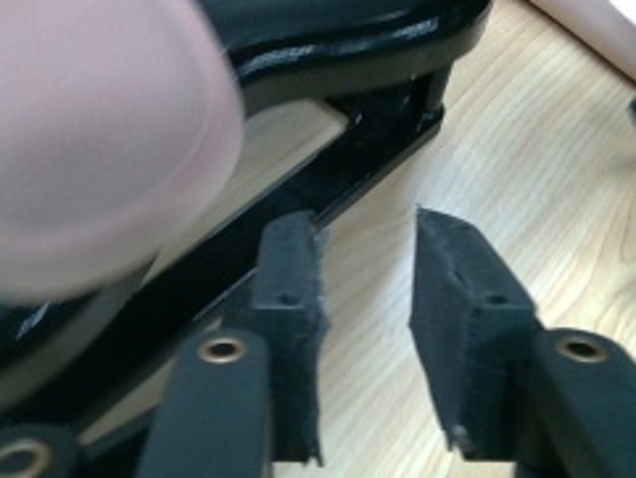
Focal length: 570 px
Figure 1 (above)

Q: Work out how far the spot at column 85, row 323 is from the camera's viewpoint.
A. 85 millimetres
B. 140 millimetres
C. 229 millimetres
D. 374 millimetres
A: B. 140 millimetres
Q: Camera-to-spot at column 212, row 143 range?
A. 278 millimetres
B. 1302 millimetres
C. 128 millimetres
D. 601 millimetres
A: C. 128 millimetres
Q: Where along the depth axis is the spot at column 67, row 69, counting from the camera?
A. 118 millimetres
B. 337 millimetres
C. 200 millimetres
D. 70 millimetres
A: A. 118 millimetres
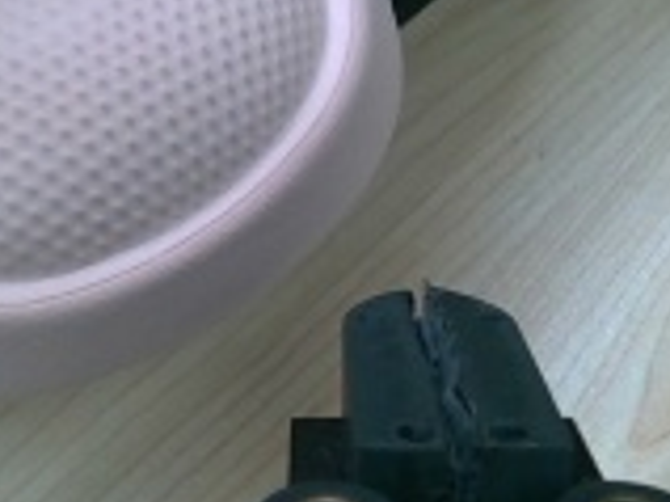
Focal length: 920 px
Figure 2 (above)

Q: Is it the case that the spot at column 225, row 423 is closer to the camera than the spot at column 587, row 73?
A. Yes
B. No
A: A. Yes
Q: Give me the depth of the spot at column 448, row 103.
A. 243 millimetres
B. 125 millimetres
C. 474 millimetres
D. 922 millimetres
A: A. 243 millimetres
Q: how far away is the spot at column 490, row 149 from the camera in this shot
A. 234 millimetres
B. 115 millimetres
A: A. 234 millimetres
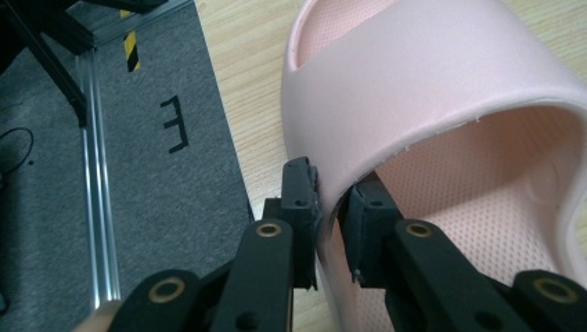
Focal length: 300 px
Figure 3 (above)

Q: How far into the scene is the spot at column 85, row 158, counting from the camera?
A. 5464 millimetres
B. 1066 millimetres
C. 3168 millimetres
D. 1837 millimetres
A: B. 1066 millimetres
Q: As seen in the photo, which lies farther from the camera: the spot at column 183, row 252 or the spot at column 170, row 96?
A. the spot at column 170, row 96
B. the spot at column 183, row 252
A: A. the spot at column 170, row 96
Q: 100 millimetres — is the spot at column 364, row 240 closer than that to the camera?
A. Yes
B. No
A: A. Yes
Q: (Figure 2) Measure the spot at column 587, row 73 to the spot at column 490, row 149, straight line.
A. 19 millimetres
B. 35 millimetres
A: B. 35 millimetres
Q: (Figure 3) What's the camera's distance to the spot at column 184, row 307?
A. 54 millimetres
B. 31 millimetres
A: A. 54 millimetres
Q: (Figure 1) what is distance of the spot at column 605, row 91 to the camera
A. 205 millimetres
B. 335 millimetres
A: B. 335 millimetres
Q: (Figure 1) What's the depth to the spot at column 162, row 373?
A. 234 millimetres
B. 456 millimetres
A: A. 234 millimetres
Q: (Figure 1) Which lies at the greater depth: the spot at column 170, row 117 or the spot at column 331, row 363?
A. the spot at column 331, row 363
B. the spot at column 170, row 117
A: A. the spot at column 331, row 363
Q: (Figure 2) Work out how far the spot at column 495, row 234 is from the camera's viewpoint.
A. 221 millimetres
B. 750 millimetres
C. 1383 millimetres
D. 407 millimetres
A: A. 221 millimetres
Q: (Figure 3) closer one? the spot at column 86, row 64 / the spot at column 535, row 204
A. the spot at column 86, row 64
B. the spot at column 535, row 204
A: B. the spot at column 535, row 204
